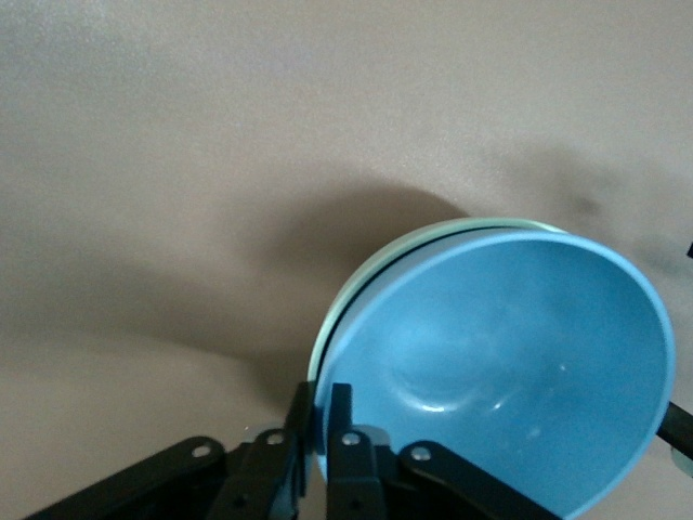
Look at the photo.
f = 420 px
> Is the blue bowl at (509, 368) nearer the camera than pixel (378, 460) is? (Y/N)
N
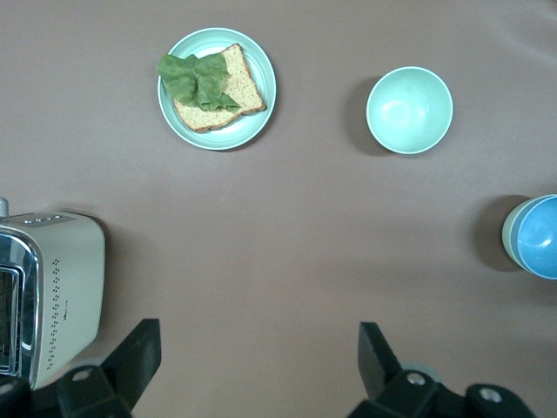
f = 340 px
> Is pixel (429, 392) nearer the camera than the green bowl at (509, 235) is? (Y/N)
Y
